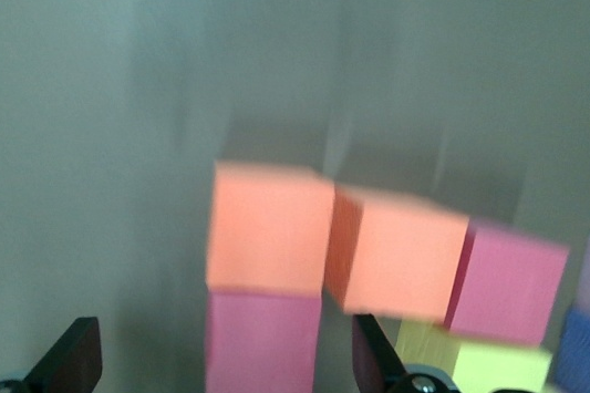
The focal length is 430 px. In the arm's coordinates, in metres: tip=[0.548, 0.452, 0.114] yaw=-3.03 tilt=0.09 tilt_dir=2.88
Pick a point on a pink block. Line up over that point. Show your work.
Pink block: at (262, 345)
Spot straight below the gripper: (223, 268)
Error right in the image ≈ 0.019 m
Error up in the image ≈ -0.042 m
Image right, in the arm's axes = (cos(yaw), sin(yaw)) = (cos(-3.03), sin(-3.03)) = (-0.994, -0.111)
Image up, in the arm's axes = (-sin(yaw), cos(yaw)) = (0.111, -0.994)
Move = error right · image right + error up · image up = 0.019 · (-0.994, -0.111) + (-0.042) · (0.111, -0.994) = (-0.024, 0.040) m
Target = tip + move = (0.548, 0.452) + (-0.024, 0.040) = (0.524, 0.492) m
Length of the move = √((-0.024)² + 0.040²) = 0.047 m
Already lined up (within 0.02 m)? 0.047 ≥ 0.02, so no
